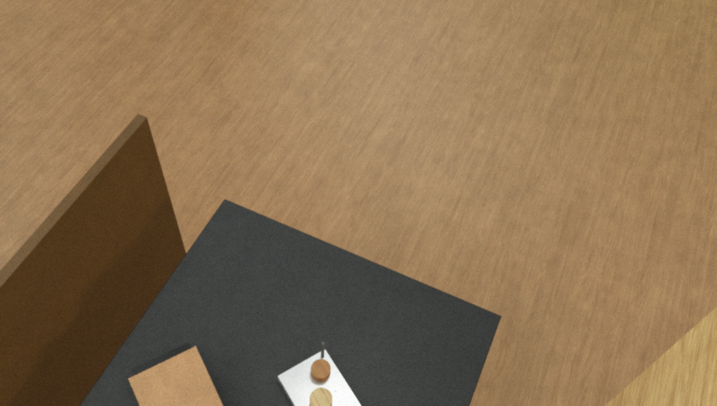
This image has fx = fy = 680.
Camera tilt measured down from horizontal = 55°
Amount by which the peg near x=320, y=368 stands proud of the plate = 2.0 cm
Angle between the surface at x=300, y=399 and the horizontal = 0°
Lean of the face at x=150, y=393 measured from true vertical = 74°
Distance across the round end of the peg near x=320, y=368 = 3.4 cm
